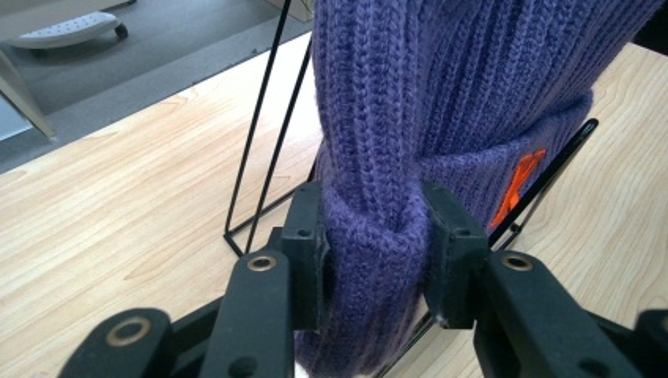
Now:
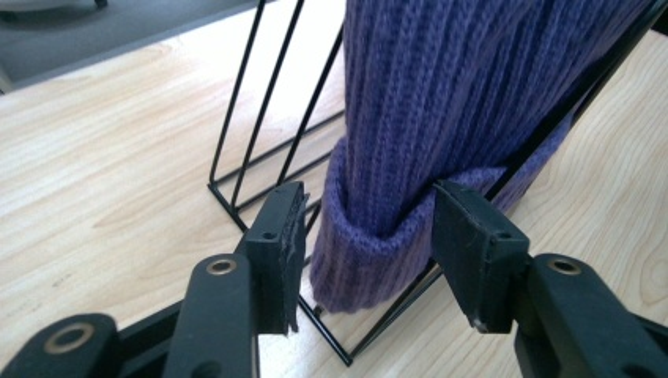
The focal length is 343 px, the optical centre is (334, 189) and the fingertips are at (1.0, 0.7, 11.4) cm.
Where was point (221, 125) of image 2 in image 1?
[236, 173]
